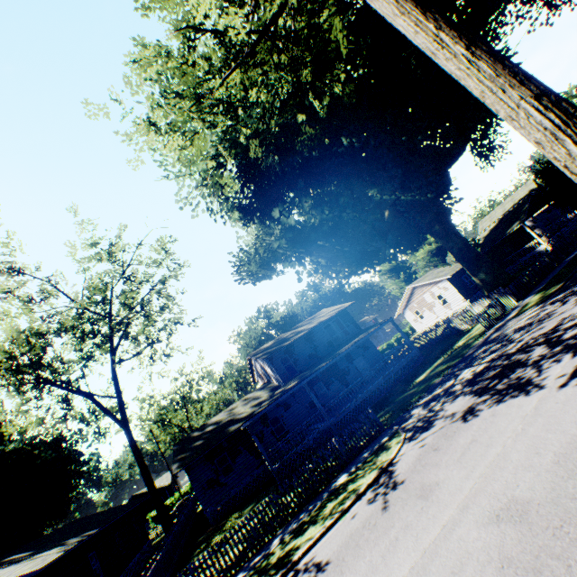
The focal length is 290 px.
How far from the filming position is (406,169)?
18.4 metres

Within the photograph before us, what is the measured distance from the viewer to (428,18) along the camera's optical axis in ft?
16.6

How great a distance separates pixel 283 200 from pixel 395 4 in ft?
54.8

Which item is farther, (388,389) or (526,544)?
(388,389)

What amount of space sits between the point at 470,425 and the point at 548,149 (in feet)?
28.2

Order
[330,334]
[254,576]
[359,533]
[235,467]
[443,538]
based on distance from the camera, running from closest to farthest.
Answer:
[443,538] < [359,533] < [254,576] < [235,467] < [330,334]

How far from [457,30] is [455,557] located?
940 cm

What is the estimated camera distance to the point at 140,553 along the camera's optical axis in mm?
25016

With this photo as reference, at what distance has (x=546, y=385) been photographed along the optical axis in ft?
28.2

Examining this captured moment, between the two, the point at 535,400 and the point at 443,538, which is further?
the point at 535,400

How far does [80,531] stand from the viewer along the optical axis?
64.5 ft

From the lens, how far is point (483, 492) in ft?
21.0

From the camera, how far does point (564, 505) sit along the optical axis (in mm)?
4906

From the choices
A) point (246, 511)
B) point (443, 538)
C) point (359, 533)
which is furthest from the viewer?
point (246, 511)

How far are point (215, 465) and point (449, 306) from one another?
31.3 meters

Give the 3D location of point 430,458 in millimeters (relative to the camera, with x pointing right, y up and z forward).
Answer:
(4557, -5453, 9258)

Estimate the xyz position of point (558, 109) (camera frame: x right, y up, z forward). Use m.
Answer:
(3.89, 2.58, 4.16)

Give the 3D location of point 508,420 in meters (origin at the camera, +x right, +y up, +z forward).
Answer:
(6.29, -3.78, 8.27)

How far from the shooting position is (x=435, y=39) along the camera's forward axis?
5020 millimetres

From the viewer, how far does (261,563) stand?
10219 mm

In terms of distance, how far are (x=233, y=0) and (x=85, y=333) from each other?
3046cm

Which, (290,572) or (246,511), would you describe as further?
(246,511)

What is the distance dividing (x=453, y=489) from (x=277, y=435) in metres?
19.3
